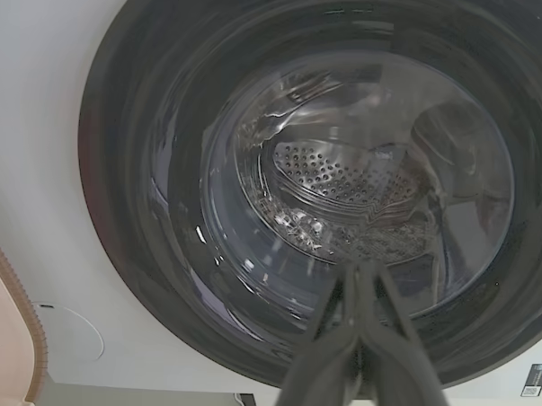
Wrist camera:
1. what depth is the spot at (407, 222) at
About 43.0 cm.
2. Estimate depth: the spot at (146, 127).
The spot at (146, 127) sits about 37.3 cm away.
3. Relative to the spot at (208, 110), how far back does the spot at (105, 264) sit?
Estimated 11.2 cm.
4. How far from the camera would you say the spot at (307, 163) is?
Around 42.4 cm.
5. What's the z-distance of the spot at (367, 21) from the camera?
30.5 cm from the camera.
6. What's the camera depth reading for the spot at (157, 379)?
The spot at (157, 379) sits about 58.6 cm away.
